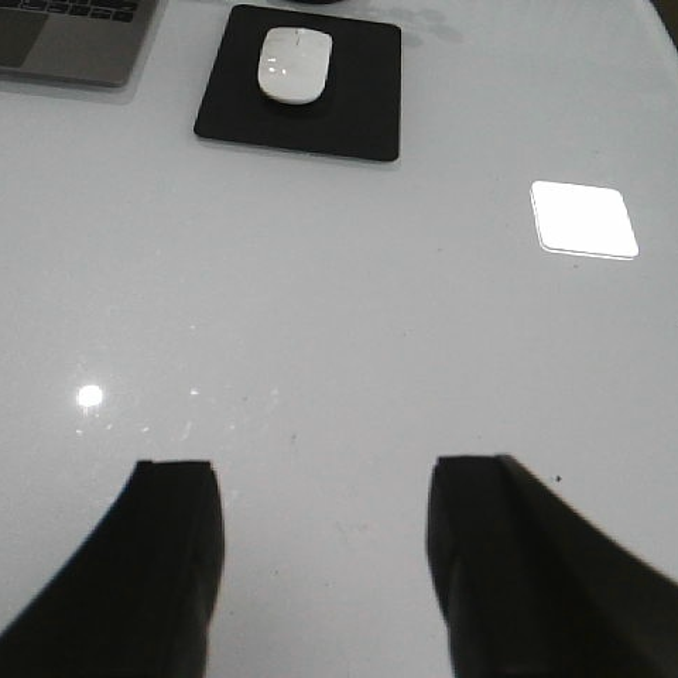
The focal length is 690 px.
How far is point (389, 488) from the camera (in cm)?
37.7
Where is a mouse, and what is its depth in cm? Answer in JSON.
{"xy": [293, 64], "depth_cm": 57.9}
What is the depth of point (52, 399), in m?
0.392
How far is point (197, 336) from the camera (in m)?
0.427
